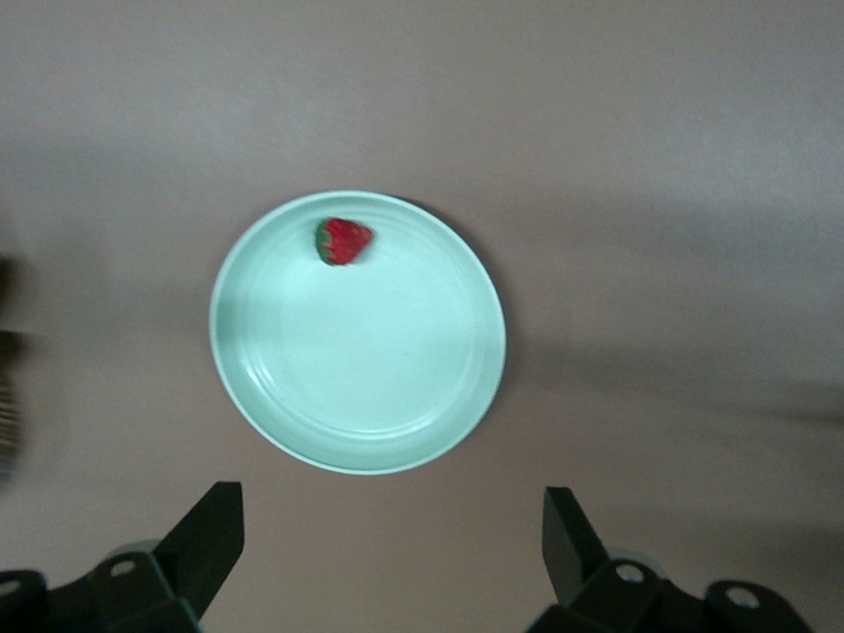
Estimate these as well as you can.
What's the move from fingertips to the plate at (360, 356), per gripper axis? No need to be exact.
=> Relative to the jaws and in their own frame, the plate at (360, 356) is 37 mm to the left, 19 mm up and 206 mm forward.
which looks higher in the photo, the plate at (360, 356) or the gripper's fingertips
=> In the photo, the plate at (360, 356) appears higher than the gripper's fingertips.
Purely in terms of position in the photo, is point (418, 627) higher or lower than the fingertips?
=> Point (418, 627) is lower in the photo.
